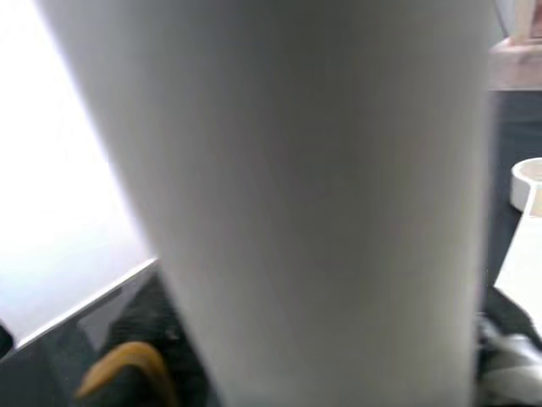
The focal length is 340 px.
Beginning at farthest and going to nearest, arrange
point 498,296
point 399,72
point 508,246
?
point 508,246
point 498,296
point 399,72

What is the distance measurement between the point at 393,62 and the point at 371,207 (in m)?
0.02

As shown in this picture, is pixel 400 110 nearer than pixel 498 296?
Yes

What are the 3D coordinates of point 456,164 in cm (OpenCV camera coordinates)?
(2.8, -0.6, 5.2)

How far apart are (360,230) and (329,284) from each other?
0.01 meters

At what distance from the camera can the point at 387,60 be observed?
0.143ft

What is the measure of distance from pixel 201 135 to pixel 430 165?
0.03m

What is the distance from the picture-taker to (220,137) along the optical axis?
50 mm

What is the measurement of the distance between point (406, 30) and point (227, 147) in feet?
0.09

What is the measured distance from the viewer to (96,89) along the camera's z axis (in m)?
0.05

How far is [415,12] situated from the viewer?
1.65 inches

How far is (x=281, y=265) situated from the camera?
0.06m

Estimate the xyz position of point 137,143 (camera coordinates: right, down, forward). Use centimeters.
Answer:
(-2.1, -0.9, 5.4)

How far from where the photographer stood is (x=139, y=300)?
0.07m

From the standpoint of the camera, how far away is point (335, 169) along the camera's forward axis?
0.161 feet

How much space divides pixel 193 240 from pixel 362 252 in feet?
0.09

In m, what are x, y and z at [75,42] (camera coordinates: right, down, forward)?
(-0.028, -0.023, 0.050)

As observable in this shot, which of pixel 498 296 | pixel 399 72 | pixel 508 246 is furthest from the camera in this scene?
pixel 508 246

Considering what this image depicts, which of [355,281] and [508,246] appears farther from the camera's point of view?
[508,246]

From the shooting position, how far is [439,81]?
45mm

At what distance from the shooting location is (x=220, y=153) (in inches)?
2.00

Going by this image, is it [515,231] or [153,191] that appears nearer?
[153,191]

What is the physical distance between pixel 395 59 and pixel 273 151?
0.02 metres
